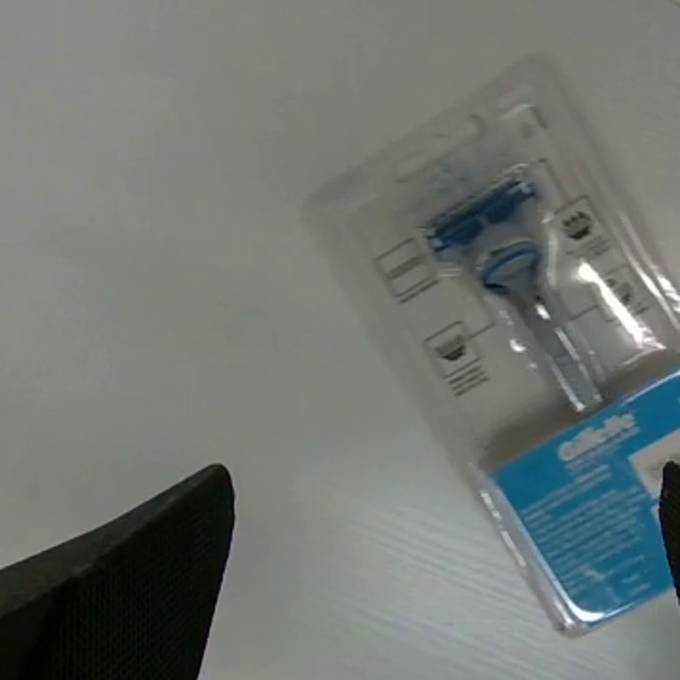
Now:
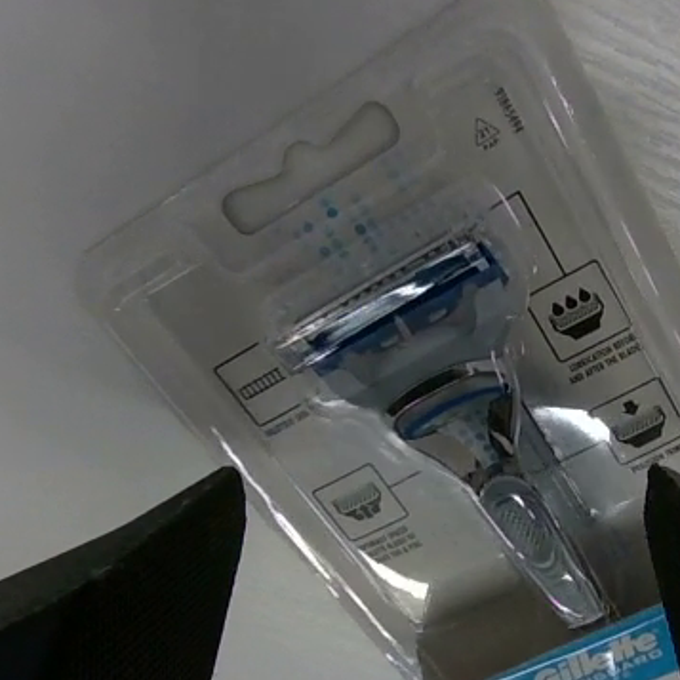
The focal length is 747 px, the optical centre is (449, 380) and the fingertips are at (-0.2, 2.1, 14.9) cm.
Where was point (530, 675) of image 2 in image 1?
[555, 446]
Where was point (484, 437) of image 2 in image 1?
[529, 283]
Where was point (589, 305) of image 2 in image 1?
[584, 221]
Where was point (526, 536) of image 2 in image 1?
[551, 341]
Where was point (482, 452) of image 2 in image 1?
[528, 293]
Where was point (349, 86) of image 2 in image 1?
[459, 107]
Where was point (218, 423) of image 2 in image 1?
[372, 295]
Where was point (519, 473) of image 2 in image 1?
[548, 308]
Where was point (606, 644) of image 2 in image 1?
[603, 423]
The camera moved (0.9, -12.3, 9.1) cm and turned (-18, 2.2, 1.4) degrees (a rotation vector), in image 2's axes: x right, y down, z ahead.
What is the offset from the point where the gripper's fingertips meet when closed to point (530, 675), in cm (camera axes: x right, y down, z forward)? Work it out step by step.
In image 1: (555, 446)
Lens distortion: small
With the camera's turn undone = (555, 446) rotated by (18, -2.2, -1.4) degrees = (526, 206)
Parallax in y = 206 − 675 = -469 px
Pixels from centre = 206 − 380 = -174 px
Depth = (focal length × move down − pixels from centre × move ahead) ÷ parallax = (747 × (-12.3) − (-174) × 9.1) ÷ (-469) = (-9188.1 − (-1583.4)) ÷ (-469) = -7604.7 ÷ (-469) = 16.2 cm
Right of the camera = (x − centre x) × depth ÷ focal length = (530 − 449) × 16.2 ÷ 747 = 1.8 cm
Down from the camera = (y − centre y) × depth ÷ focal length = (675 − 380) × 16.2 ÷ 747 = 6.4 cm
Offset = (right, down, depth) − fingertips = (1.8, 6.4, 16.2) − (-0.2, 2.1, 14.9) = (2.0, 4.3, 1.3) cm
Is that point where the fingertips would close? no
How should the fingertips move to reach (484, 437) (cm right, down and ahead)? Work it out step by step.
In image 1: (529, 283)
Lens distortion: small
With the camera's turn undone = (529, 283) rotated by (18, -2.2, -1.4) degrees = (501, 24)
Parallax in y = 24 − 437 = -413 px
Pixels from centre = 24 − 380 = -356 px
Depth = (focal length × move down − pixels from centre × move ahead) ÷ parallax = (747 × (-12.3) − (-356) × 9.1) ÷ (-413) = (-9188.1 − (-3239.6)) ÷ (-413) = -5948.5 ÷ (-413) = 14.4 cm
Right of the camera = (x − centre x) × depth ÷ focal length = (484 − 449) × 14.4 ÷ 747 = 0.7 cm
Down from the camera = (y − centre y) × depth ÷ focal length = (437 − 380) × 14.4 ÷ 747 = 1.1 cm
Offset = (right, down, depth) − fingertips = (0.7, 1.1, 14.4) − (-0.2, 2.1, 14.9) = (0.9, -1.0, -0.5) cm
Is that point where the fingertips would close? maybe
